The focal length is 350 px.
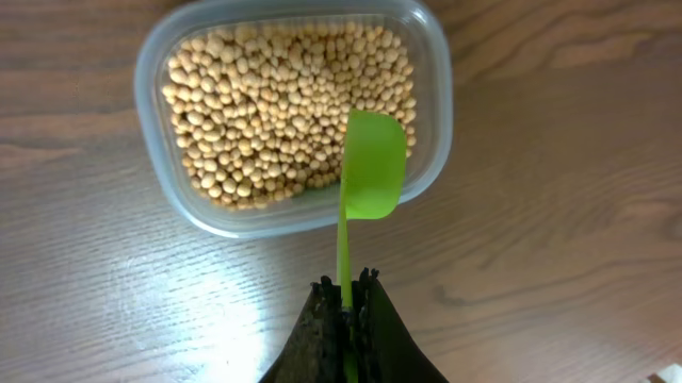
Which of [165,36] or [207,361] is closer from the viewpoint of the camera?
[165,36]

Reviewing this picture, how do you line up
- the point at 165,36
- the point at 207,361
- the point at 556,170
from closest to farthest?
the point at 165,36
the point at 207,361
the point at 556,170

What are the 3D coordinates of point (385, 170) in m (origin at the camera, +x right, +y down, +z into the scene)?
(0.017, -0.007, 0.127)

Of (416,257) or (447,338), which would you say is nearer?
(416,257)

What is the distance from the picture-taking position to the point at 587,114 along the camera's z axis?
1.087 feet

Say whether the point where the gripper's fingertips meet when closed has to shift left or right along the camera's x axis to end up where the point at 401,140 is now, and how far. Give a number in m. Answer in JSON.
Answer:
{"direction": "right", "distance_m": 0.024}

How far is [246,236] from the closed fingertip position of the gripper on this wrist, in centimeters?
10.2

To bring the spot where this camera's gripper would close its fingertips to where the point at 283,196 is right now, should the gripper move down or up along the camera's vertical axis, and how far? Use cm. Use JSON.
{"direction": "up", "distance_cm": 3.1}

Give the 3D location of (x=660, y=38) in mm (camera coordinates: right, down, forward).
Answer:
(314, -147, 335)

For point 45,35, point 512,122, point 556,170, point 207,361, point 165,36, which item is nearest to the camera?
point 165,36

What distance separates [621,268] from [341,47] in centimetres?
43.6

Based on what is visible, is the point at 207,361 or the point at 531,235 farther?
the point at 531,235

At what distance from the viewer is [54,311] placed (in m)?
0.231

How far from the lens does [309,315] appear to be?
0.076m

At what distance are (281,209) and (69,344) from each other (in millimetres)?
189

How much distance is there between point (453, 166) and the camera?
0.981 ft

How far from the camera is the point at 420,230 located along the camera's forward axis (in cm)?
30.5

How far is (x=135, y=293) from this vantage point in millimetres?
245

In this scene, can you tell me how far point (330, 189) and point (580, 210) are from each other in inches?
11.81

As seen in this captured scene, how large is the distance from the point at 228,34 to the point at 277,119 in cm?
4.9

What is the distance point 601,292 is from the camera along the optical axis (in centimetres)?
40.9

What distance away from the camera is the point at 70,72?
0.201 metres

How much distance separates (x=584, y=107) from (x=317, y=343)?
372 mm

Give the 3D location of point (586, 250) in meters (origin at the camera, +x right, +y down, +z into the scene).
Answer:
(0.277, 0.068, 0.381)

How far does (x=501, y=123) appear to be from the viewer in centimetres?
30.3

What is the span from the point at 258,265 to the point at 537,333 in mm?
334

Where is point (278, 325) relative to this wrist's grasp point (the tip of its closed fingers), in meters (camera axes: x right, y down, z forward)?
(-0.049, 0.078, 0.192)
